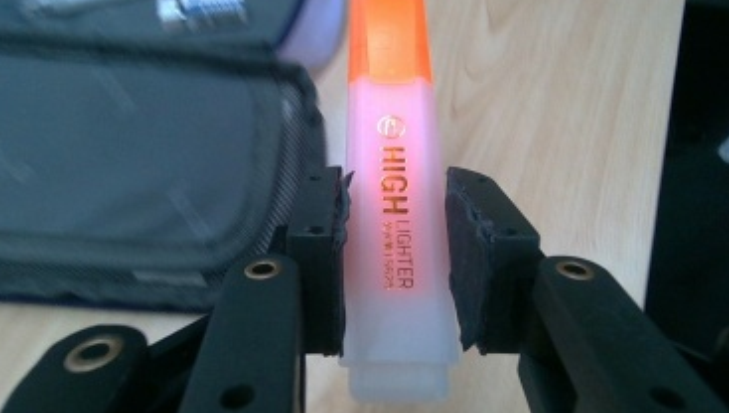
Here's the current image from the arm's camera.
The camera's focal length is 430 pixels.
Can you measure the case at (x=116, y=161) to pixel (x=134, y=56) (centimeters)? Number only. 4.7
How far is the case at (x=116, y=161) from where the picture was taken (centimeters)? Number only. 16.8
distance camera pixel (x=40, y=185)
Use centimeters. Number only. 16.4
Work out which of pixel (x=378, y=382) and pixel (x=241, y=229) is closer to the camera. pixel (x=378, y=382)
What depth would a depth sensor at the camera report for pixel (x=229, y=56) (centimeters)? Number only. 18.1
